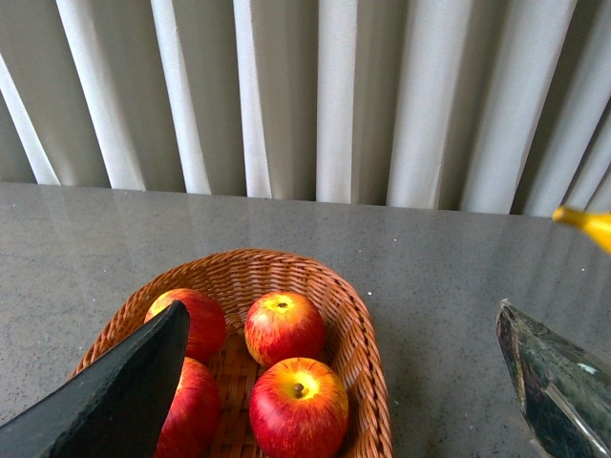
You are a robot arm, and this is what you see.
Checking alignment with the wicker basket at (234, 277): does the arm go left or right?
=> left
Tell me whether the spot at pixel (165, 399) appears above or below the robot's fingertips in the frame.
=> below
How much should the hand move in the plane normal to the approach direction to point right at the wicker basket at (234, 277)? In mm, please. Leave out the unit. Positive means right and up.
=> [-87, -186]
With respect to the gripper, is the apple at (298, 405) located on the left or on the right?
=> left
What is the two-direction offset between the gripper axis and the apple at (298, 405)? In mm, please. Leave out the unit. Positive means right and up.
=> [-13, -155]
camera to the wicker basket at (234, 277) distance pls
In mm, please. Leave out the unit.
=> 427
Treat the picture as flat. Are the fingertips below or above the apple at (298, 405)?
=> above
